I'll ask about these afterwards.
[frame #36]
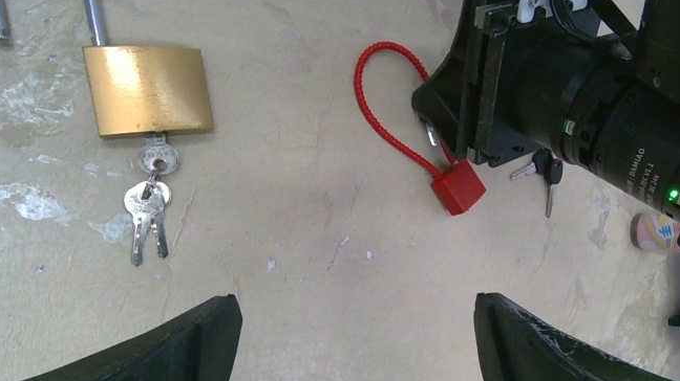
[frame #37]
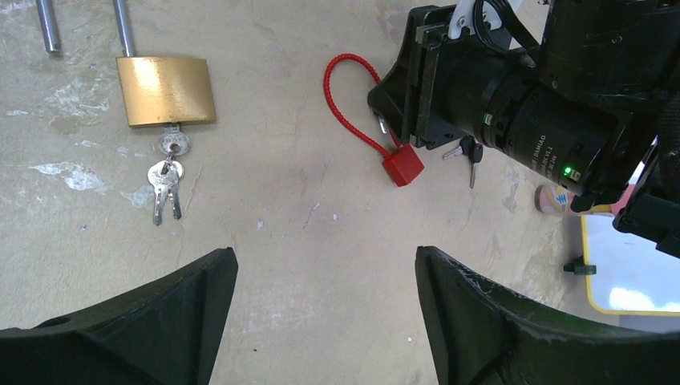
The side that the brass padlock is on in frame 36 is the left.
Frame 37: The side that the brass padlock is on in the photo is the left.
